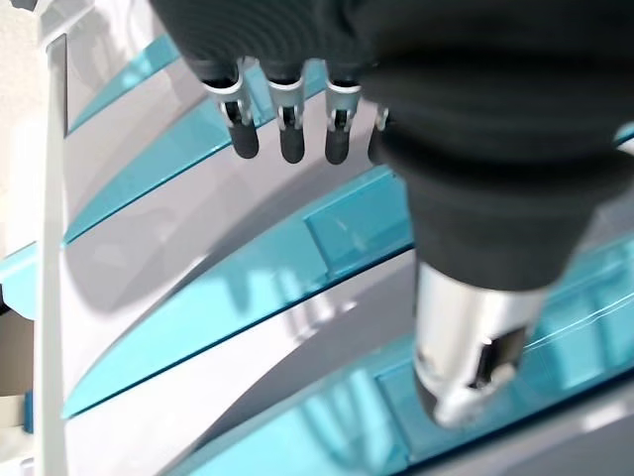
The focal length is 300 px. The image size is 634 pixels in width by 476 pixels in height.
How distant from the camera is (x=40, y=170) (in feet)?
1.106

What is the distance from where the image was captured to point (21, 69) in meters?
0.554

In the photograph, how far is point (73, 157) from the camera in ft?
1.037
